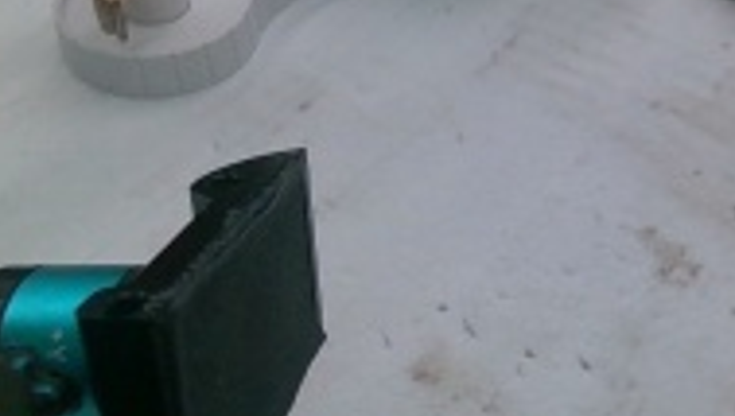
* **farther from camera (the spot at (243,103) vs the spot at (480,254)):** the spot at (243,103)
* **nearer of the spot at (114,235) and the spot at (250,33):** the spot at (114,235)
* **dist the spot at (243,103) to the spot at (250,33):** 0.027 m
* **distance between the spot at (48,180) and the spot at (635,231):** 0.161 m
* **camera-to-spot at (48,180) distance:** 0.248 m
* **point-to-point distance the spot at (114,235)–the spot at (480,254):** 0.095 m
